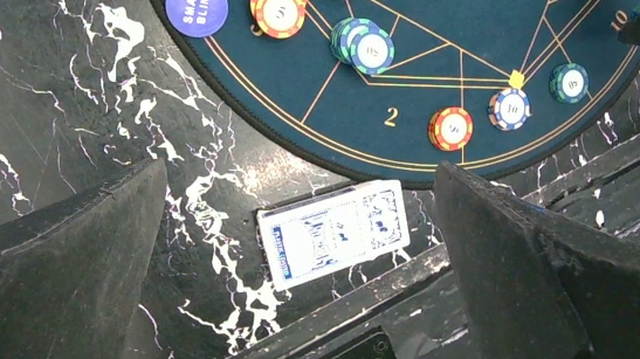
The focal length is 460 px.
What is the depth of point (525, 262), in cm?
8.9
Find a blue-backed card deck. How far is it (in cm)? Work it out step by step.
Pixel: (320, 235)
Endpoints: (264, 252), (405, 213)
Apparent size = sqrt((405 - 264)**2 + (252 - 213)**2) = 146 px
Actual size ~ 13.0 cm
Depth = focal length * actual size / apparent size = 460 * 13.0 / 146 = 41.0 cm
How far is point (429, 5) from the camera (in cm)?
42.0
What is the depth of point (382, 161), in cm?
42.0
